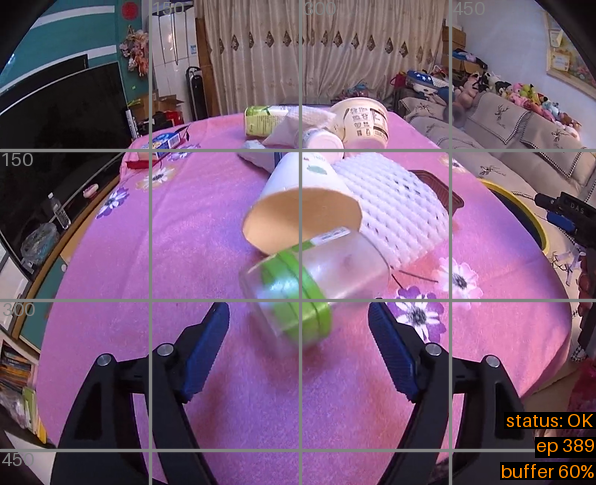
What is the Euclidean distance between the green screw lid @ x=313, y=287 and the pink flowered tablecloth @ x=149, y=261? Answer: roughly 156 mm
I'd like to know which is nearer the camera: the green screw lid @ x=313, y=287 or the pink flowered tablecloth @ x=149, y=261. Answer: the green screw lid
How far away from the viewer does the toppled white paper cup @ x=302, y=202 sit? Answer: roughly 141 mm
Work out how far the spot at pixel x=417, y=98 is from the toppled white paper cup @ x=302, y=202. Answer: roughly 2414 mm
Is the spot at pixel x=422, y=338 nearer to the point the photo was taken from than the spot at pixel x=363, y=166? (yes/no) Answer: yes
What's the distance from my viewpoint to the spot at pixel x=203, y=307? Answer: roughly 145 mm
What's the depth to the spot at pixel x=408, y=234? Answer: roughly 152 mm
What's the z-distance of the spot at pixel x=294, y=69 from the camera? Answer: roughly 2188 mm
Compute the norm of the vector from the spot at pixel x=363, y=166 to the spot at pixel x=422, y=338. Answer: roughly 158 mm
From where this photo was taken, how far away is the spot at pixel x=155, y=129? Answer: roughly 1540 mm
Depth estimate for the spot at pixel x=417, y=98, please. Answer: roughly 1678 mm
